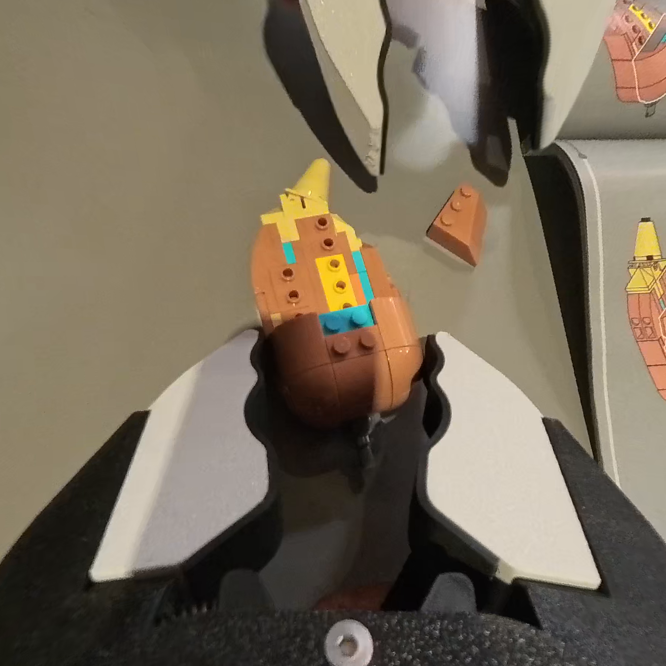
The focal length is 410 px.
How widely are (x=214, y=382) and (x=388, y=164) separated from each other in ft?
0.409

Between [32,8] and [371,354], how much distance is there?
0.686 feet

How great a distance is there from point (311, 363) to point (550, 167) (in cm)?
14.8

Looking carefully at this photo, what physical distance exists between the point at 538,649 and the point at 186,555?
0.050 metres

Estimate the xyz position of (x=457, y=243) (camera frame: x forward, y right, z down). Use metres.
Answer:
(0.161, 0.049, -0.034)

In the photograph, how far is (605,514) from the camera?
0.067 m

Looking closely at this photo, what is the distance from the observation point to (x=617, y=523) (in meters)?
0.066

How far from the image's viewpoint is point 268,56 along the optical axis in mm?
190

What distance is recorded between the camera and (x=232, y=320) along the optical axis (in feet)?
0.500

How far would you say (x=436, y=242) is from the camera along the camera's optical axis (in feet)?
0.550

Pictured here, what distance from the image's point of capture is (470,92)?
0.635 ft

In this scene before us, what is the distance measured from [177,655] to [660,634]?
63 millimetres

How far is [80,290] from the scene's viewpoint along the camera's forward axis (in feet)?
0.497

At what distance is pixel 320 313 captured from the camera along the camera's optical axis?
123 mm

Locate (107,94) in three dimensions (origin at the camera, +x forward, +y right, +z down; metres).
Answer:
(0.178, -0.091, -0.096)

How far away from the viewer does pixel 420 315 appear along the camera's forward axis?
15.9 centimetres

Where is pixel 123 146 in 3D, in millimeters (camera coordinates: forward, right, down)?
(171, -83, -72)

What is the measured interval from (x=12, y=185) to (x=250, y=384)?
13.5 cm
